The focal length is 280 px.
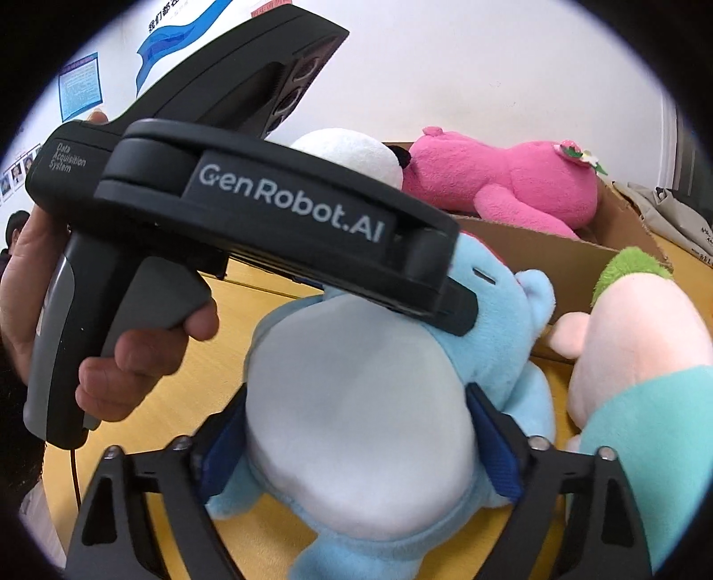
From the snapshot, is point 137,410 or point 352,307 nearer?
point 352,307

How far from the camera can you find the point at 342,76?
2.413 ft

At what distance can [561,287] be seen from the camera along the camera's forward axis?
0.18 m

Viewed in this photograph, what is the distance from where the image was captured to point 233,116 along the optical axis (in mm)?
65

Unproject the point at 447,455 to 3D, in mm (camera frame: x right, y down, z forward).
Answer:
(30, 50, 81)

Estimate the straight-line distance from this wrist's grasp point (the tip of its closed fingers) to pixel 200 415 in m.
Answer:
0.16

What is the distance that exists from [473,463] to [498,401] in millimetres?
39

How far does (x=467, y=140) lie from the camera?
1.068 ft

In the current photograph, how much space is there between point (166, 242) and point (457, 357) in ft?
0.37

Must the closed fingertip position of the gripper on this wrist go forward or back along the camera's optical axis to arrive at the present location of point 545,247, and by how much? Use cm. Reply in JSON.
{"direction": "forward", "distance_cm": 4.1}

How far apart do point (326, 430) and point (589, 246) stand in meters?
0.21

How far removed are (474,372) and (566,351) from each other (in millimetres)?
92

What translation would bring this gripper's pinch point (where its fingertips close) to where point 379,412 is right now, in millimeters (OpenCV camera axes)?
(5, -2, -41)

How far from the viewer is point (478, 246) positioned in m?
0.13

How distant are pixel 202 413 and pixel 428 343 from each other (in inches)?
7.68

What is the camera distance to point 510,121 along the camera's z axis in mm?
615

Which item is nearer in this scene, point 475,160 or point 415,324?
point 415,324

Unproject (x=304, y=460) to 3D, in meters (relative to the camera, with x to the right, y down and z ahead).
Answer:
(-0.019, 0.052, 0.082)

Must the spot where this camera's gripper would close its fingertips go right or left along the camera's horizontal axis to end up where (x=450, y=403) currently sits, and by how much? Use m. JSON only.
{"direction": "right", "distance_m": 0.032}

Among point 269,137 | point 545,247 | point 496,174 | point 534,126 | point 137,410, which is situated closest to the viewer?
point 545,247

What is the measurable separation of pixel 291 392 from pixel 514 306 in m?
0.11

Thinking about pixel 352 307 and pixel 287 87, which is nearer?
pixel 287 87

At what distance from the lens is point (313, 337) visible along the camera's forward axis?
0.355ft

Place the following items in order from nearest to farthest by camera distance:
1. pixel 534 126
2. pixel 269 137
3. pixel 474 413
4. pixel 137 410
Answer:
pixel 474 413
pixel 137 410
pixel 534 126
pixel 269 137

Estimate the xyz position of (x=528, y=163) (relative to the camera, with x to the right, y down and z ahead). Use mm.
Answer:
(213, -184, 261)

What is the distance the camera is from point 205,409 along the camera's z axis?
0.19m

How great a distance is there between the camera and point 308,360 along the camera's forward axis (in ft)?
0.34
